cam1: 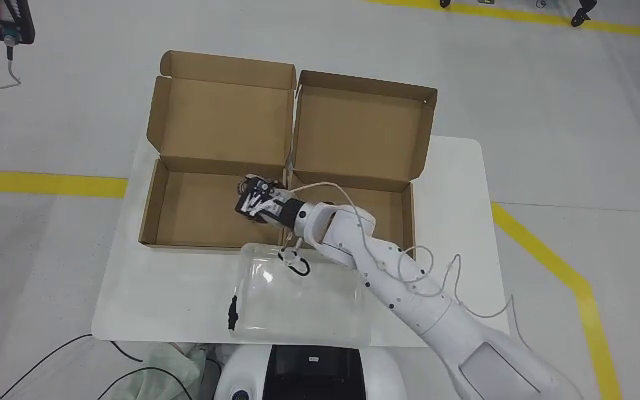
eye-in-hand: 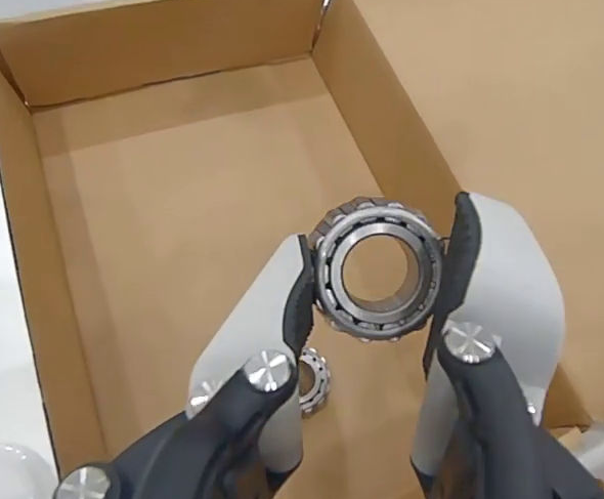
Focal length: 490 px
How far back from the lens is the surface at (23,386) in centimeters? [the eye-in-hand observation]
26.5
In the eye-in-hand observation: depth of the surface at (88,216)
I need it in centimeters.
30.3
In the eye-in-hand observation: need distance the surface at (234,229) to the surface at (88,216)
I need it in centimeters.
8.5
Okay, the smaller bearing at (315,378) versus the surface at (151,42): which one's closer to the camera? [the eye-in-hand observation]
smaller bearing at (315,378)
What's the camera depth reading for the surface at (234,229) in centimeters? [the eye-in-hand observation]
30.7
